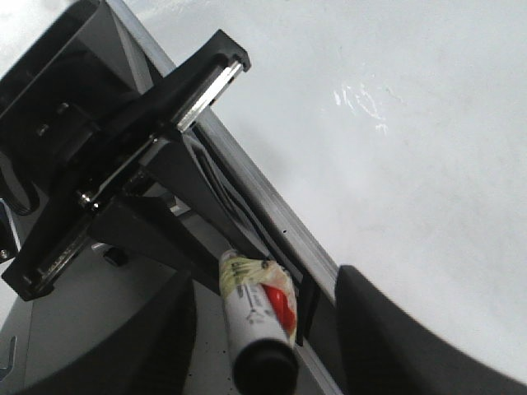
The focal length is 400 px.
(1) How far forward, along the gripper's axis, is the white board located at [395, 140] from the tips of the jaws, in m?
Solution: roughly 0.161m
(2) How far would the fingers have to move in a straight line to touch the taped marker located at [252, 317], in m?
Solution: roughly 0.016m
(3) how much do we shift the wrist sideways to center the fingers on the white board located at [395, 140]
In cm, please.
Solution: 8.7cm right
